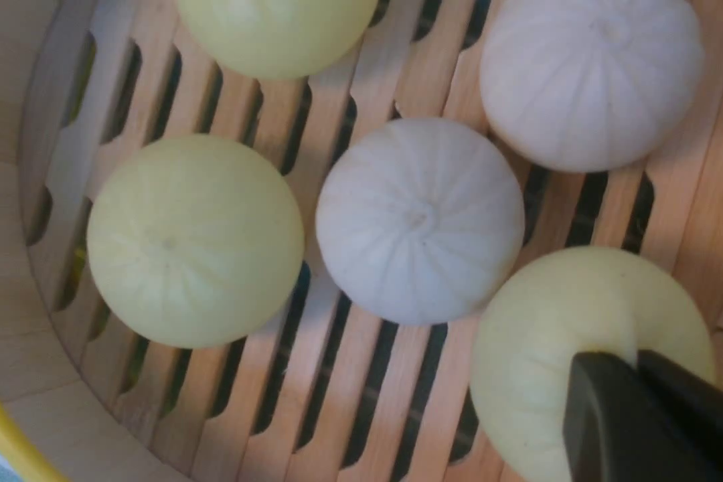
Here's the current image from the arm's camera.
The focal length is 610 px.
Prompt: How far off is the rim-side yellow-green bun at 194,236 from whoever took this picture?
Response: about 14.1 centimetres

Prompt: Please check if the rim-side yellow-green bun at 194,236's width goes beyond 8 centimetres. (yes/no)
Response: no

